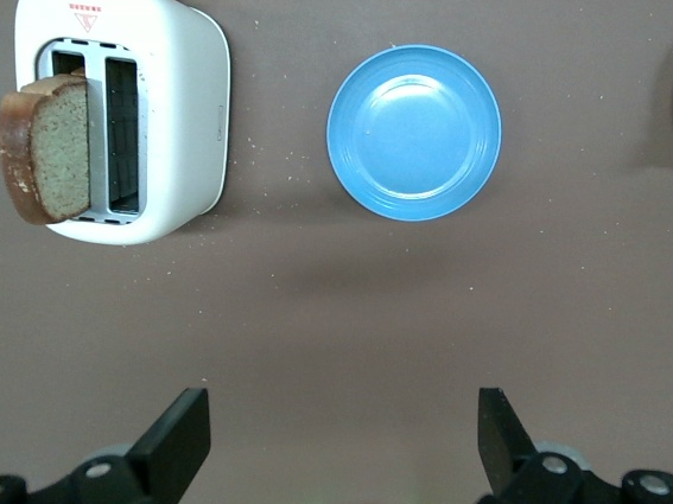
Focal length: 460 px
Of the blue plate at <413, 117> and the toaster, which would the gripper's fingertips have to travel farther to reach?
blue plate
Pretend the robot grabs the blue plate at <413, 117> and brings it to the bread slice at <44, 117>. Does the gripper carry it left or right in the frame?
left
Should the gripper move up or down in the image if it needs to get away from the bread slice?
down
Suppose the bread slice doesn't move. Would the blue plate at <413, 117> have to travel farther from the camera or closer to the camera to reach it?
closer
